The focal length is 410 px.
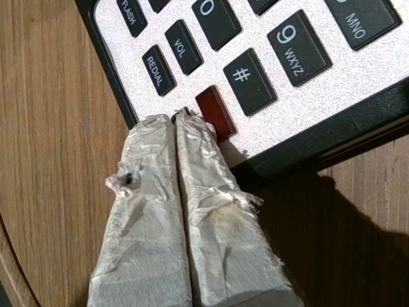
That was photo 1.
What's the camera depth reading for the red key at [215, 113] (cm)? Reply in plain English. Around 11.7 centimetres.
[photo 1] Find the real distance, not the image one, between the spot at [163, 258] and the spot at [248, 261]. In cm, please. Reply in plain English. Best guess: 1.6 centimetres.
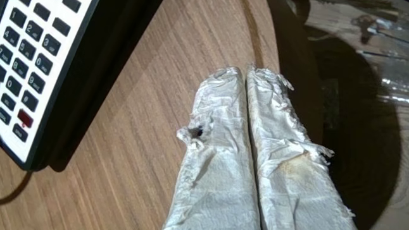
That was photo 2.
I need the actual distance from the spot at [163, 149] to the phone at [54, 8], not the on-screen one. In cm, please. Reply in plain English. roughly 12.0 centimetres
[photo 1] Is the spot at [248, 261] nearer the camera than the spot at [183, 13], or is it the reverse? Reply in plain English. The spot at [248, 261], I think.
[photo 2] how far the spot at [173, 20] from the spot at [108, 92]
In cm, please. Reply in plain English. About 7.4 centimetres, straight-line.
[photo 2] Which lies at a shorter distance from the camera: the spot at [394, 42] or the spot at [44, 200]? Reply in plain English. The closer one is the spot at [44, 200].
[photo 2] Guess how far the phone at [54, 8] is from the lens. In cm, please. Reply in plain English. Its depth is about 27.4 centimetres.
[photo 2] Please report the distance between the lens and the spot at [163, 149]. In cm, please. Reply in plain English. Somewhere near 28.4 centimetres.
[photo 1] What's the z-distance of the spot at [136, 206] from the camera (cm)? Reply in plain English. Its depth is about 8.8 centimetres.
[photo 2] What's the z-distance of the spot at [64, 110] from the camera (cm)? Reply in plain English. It's roughly 28.9 centimetres from the lens.
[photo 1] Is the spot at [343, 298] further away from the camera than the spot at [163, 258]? Yep
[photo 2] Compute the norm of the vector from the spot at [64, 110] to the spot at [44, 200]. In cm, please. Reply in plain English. Looks like 9.4 centimetres.
